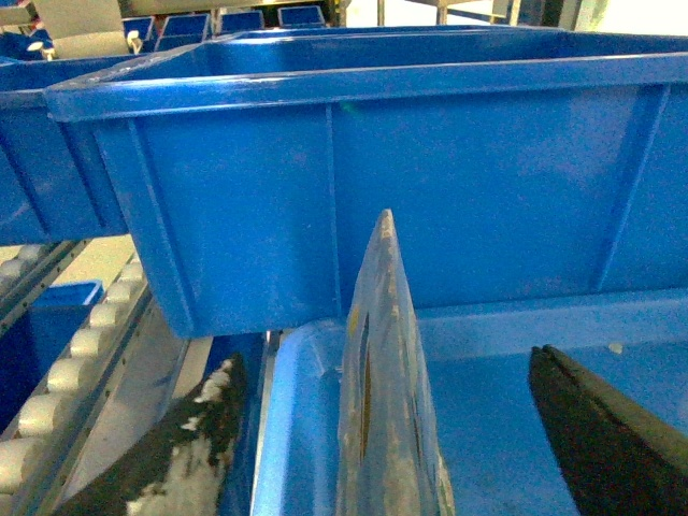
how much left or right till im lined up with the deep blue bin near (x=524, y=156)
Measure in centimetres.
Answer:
right by 9.2 centimetres
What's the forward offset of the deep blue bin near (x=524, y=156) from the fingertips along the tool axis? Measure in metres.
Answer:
approx. 0.174 metres
